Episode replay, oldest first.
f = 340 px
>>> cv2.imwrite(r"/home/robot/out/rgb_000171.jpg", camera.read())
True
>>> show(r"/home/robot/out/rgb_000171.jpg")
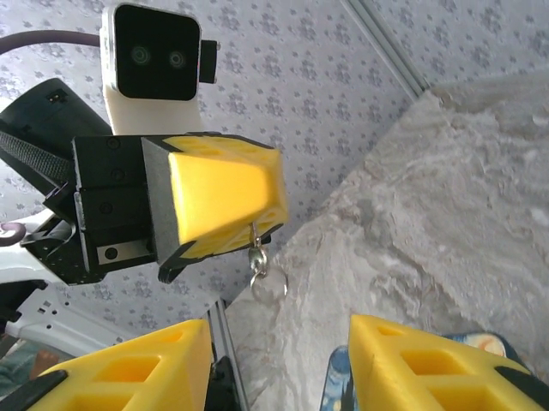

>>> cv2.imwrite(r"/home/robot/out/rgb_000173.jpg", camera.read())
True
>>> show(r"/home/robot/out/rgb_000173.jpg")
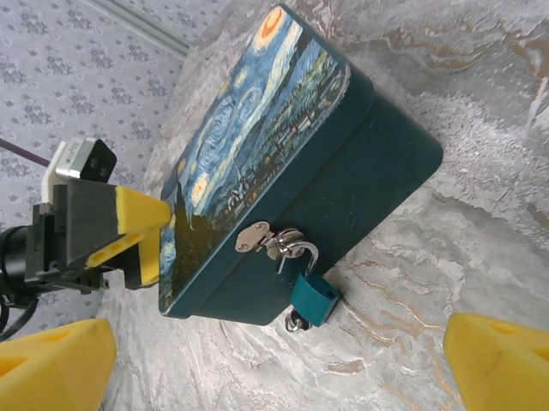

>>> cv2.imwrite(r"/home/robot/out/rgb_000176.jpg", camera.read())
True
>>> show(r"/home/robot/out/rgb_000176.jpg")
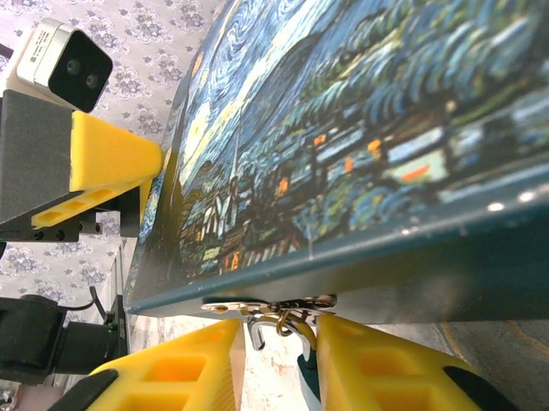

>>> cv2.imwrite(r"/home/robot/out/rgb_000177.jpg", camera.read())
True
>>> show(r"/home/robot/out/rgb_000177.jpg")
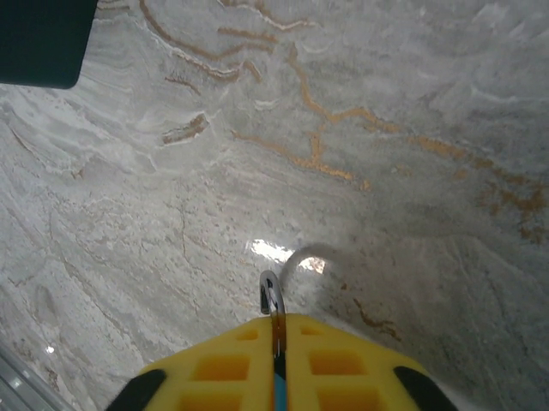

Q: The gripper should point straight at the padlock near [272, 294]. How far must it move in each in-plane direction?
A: left 0.002 meters, up 0.005 meters
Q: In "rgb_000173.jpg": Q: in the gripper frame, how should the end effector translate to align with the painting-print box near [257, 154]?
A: left 0.009 meters, up 0.025 meters
